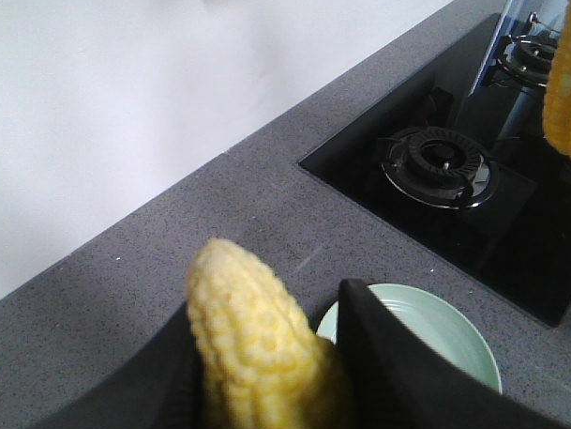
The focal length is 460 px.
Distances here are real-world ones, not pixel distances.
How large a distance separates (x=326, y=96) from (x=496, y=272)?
43.0cm

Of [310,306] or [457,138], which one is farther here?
[457,138]

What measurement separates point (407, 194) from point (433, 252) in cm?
10.1

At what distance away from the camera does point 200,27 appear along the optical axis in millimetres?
566

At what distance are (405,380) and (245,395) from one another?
0.97 inches

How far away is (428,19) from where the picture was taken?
1.070 meters

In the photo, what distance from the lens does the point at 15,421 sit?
1.544 ft

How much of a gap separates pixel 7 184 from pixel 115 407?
0.484 metres

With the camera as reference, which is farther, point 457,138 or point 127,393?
point 457,138

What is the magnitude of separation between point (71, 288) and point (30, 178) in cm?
15.1

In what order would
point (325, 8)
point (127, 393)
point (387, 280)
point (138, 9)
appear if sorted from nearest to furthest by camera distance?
point (127, 393) < point (138, 9) < point (387, 280) < point (325, 8)

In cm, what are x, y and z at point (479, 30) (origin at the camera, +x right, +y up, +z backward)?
(43.7, 41.5, -104.4)

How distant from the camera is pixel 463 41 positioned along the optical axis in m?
1.008

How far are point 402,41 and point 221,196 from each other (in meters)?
0.584

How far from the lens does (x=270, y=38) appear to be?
0.680 metres

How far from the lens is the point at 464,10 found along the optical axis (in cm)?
110.5

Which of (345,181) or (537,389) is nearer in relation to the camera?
(537,389)

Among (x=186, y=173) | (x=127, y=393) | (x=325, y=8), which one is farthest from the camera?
(x=325, y=8)

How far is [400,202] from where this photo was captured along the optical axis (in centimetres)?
68.9

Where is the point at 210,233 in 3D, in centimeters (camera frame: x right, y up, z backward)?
(-10.3, -2.6, -63.7)

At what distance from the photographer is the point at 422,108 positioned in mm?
843

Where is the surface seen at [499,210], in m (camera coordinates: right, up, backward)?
(0.312, 0.006, -0.688)

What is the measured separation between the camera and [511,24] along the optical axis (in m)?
1.041
